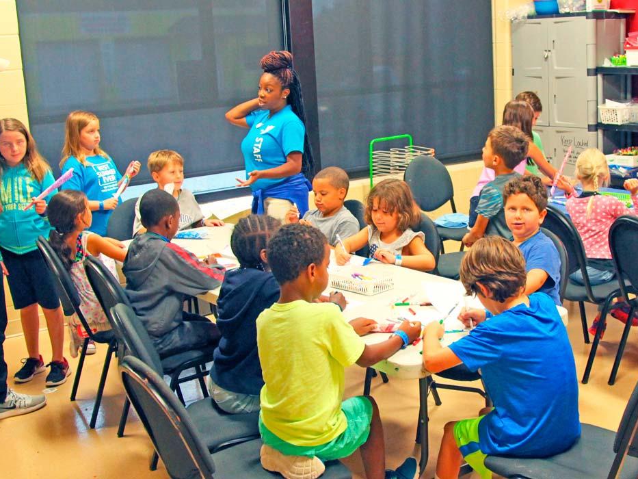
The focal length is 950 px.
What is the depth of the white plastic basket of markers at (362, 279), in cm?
348.1
